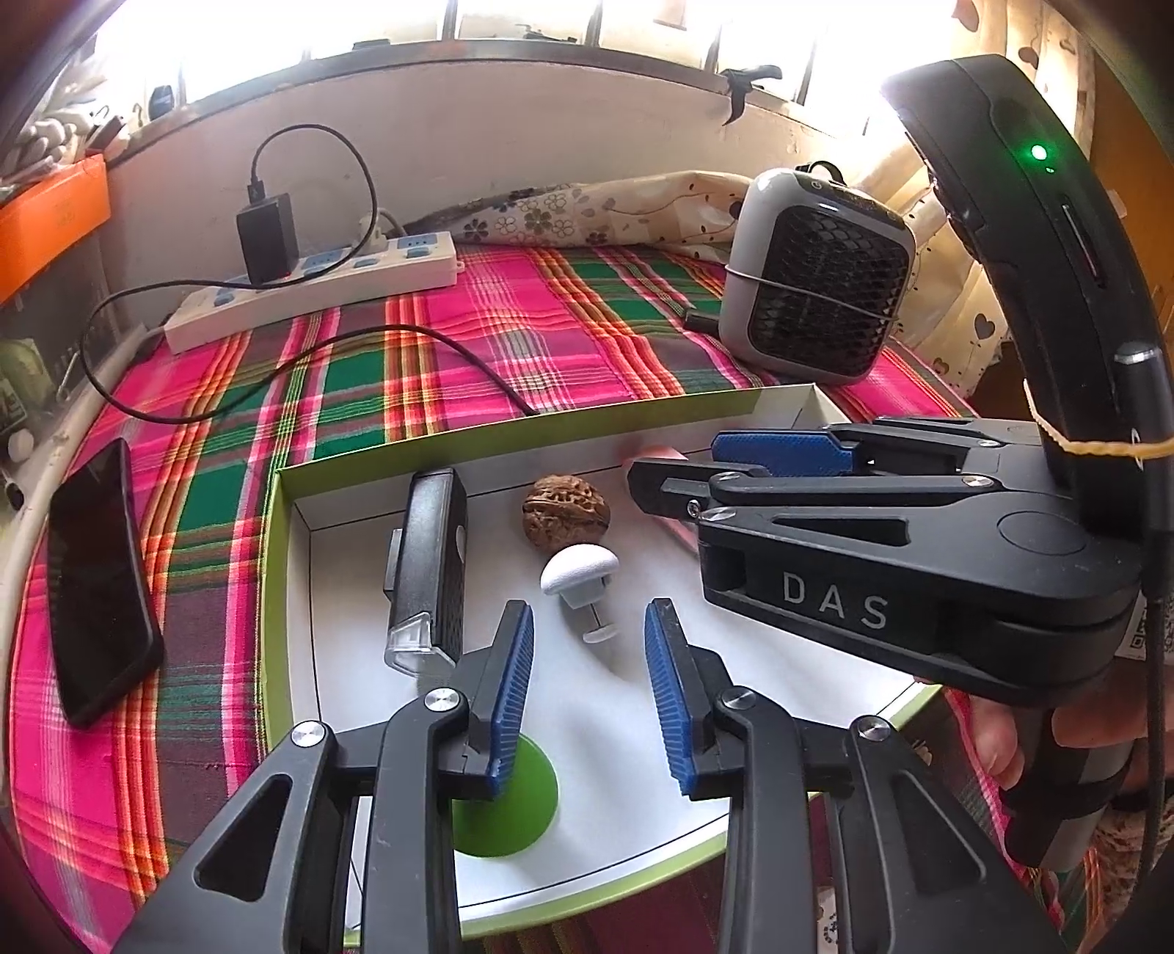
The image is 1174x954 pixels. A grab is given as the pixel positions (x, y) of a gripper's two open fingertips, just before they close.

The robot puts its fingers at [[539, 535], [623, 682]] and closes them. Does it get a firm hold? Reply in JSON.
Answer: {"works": false, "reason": "blocked"}

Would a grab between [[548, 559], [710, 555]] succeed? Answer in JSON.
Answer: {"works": false, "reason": "slips"}

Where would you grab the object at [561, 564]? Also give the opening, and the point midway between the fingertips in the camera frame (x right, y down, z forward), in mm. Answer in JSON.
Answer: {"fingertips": [[525, 611], [624, 574]], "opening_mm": 37, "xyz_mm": [-3, 32, 149]}

